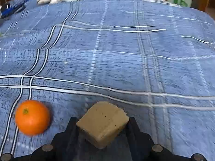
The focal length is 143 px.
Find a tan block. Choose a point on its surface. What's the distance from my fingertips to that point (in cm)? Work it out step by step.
Where the fingertips would meet: pixel (102, 125), depth ≈ 12.9 cm
Tan block: pixel (103, 126), depth ≈ 10.2 cm
Forward = object depth - fingertip depth = 10.2 - 12.9 = -2.7 cm
Right of the fingertips ≈ 0.1 cm
Down from the fingertips ≈ -0.6 cm
Straight-line distance = √(forward² + right² + down²) = √((-2.7)² + 0.1² + (-0.6)²) = 2.8 cm
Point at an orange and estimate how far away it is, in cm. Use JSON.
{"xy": [32, 117], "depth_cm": 11.2}
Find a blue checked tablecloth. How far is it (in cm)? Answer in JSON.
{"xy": [126, 53], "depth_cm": 19.8}
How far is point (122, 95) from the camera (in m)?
0.153
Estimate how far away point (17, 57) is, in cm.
20.2
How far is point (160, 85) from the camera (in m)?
0.160
